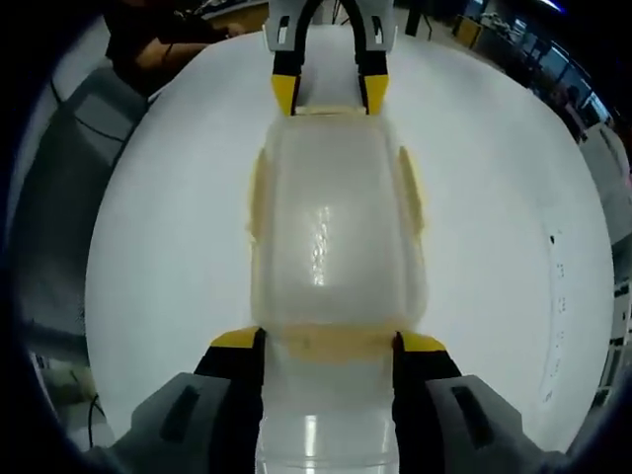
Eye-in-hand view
In terms of distance to the camera, which is greater: the container at (331, 222) or the surface at (336, 78)?
A: the surface at (336, 78)
B: the container at (331, 222)
Answer:
A
Guess how far the surface at (249, 152) is from the lens.
A: 26.9 cm
B: 16.3 cm
C: 44.4 cm
Answer:
B
Which is closer to where the photo was taken from, the surface at (327, 129) or the surface at (411, 79)?
A: the surface at (411, 79)
B: the surface at (327, 129)
Answer:
B
